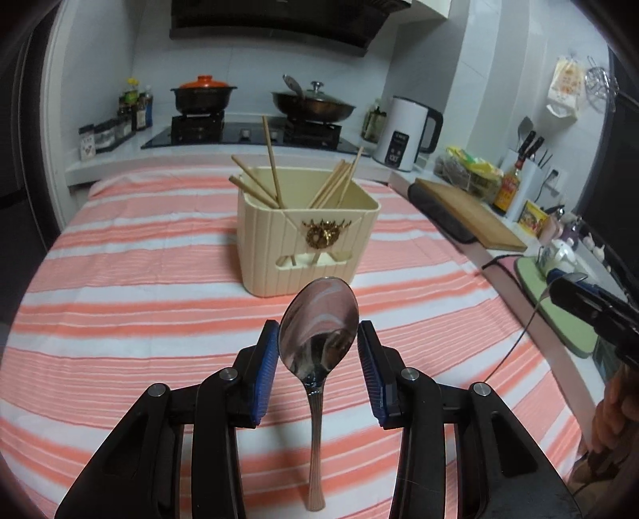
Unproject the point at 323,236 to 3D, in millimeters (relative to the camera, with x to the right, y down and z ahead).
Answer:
(7, -31, 272)

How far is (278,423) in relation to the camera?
7.56 inches

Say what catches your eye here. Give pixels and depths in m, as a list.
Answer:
- spoon [318, 331]: 0.112 m
- striped tablecloth [120, 304]: 0.238 m

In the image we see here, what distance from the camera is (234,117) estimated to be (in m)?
0.951

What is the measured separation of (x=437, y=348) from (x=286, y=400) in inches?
8.25

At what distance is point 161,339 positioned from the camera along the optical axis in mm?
225

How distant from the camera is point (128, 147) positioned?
0.554 m

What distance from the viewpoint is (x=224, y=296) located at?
294mm

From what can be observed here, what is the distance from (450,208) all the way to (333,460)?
56.6 centimetres

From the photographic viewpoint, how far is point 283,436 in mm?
183

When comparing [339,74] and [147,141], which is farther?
[339,74]

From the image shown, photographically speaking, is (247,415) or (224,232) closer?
(247,415)

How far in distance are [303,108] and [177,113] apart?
646 millimetres

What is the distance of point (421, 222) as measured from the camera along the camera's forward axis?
0.568m

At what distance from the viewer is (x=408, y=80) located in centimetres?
85.4

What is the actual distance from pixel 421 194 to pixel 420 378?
0.627m

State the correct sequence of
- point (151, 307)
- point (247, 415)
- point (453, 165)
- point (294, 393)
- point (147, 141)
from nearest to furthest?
1. point (247, 415)
2. point (294, 393)
3. point (151, 307)
4. point (147, 141)
5. point (453, 165)

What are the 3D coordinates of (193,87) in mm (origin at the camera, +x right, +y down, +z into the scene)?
(-406, -582, 580)
